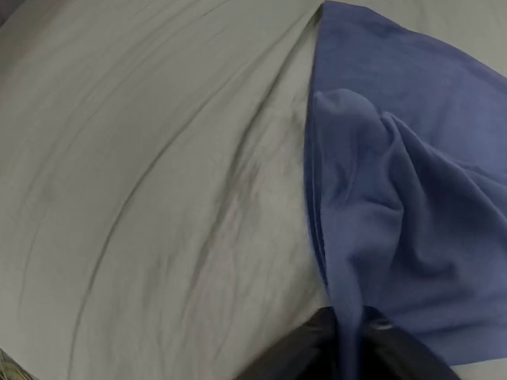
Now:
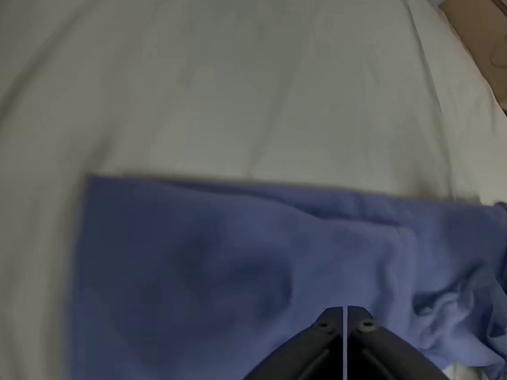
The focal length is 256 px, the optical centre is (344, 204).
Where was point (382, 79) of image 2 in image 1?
out of view
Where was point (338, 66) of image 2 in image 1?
out of view
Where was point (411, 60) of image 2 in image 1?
out of view
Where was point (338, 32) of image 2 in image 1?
out of view
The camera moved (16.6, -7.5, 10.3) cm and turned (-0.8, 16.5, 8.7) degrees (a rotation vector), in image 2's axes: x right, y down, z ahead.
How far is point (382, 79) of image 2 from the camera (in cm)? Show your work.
Same point in image 1: out of view, so can't triangulate
Depth by eye ≈ 30.6 cm
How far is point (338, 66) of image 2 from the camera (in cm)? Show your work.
Same point in image 1: out of view, so can't triangulate
Depth by eye ≈ 26.8 cm
